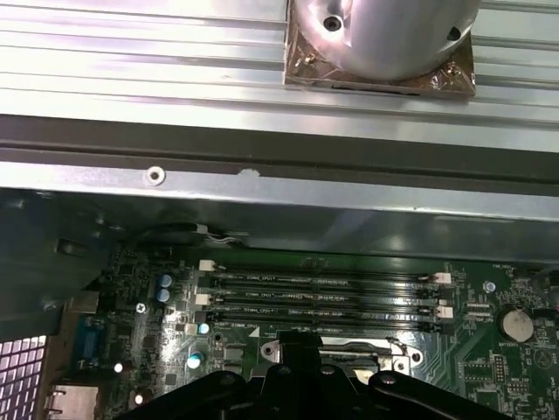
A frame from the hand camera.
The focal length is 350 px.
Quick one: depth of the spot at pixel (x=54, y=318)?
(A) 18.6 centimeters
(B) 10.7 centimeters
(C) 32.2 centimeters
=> A
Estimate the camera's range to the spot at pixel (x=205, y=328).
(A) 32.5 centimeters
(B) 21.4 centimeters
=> B
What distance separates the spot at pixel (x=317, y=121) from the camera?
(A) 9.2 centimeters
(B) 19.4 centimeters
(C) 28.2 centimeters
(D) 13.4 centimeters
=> C
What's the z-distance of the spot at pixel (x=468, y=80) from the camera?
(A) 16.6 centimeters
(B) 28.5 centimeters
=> B
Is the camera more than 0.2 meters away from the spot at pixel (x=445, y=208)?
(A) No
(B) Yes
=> A
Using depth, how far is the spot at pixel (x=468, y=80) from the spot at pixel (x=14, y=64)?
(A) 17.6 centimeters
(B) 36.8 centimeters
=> B
